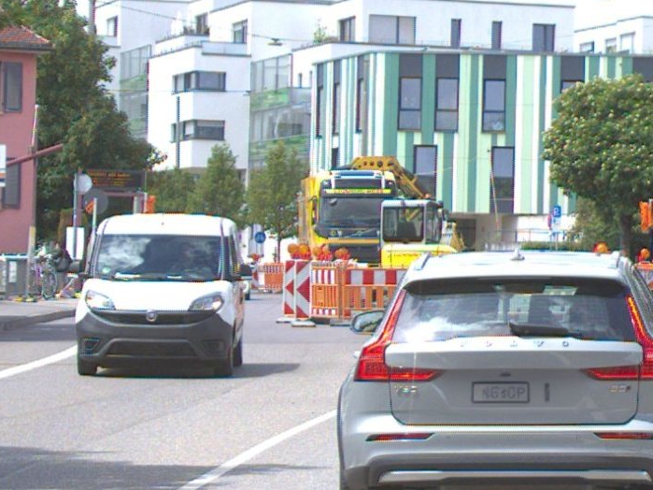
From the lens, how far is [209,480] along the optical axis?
2038cm

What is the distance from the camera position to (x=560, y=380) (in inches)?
606

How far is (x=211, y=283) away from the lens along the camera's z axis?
3643 cm

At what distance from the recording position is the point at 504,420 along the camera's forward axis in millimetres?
15402

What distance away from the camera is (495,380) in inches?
607

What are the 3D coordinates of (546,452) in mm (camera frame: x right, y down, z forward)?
(1054, 987, 15319)

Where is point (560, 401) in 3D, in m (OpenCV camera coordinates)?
(1.13, 0.75, 15.40)

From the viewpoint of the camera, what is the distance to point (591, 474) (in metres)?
15.3

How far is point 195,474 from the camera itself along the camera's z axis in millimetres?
21099

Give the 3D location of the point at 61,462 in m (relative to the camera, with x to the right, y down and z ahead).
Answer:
(-1.83, 1.49, 22.20)

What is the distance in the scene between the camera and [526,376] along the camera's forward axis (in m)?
15.4

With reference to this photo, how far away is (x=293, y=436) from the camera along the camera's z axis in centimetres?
2525
